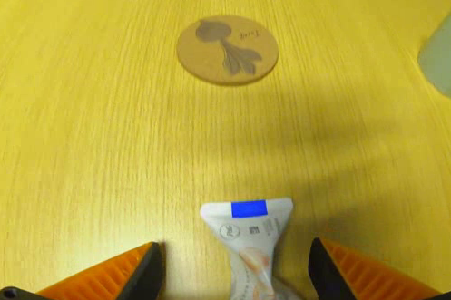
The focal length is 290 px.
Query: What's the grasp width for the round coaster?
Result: About 3.2 in.
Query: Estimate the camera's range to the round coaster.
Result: About 8.9 in.
